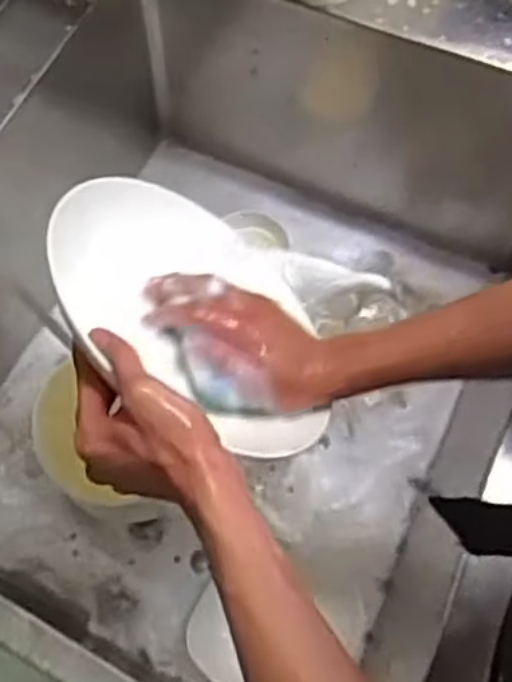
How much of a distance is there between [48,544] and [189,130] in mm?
610

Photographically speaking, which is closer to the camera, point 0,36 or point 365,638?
point 0,36

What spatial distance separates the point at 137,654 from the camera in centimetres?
93.9

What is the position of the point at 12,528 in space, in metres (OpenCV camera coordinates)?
(-0.281, 0.211, 0.987)

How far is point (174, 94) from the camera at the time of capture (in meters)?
1.166

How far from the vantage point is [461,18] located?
0.820 metres

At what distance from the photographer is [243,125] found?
1249mm

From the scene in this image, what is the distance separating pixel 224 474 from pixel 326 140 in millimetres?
894

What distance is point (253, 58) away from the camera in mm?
951

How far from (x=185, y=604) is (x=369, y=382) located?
444 mm

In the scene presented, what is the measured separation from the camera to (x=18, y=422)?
1034mm

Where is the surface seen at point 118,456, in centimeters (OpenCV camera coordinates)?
(-8.4, 6.7, 51.7)

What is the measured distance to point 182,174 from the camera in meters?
1.120

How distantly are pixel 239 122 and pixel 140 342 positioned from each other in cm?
70.5

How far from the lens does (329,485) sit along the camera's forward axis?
3.326ft

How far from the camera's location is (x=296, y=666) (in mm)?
446

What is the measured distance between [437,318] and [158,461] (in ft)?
0.777

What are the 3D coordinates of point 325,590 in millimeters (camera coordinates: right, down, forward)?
(71, 264, 980)

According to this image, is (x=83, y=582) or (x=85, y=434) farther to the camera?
(x=83, y=582)

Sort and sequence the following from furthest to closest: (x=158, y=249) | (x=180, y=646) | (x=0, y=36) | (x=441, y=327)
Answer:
(x=180, y=646) > (x=0, y=36) > (x=158, y=249) > (x=441, y=327)

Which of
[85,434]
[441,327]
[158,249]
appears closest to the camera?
[85,434]

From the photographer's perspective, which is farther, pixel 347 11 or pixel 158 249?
pixel 347 11

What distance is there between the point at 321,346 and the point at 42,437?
1.285ft
